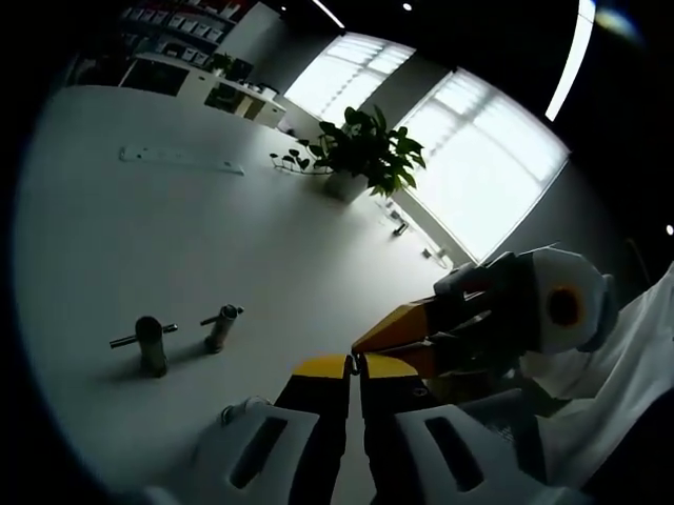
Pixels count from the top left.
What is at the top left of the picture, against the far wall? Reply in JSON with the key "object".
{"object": "shelves"}
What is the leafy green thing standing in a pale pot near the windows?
A potted plant
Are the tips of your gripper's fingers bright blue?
No, the tips of my gripper's fingers are yellow.
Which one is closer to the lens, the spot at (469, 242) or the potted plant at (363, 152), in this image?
potted plant at (363, 152)
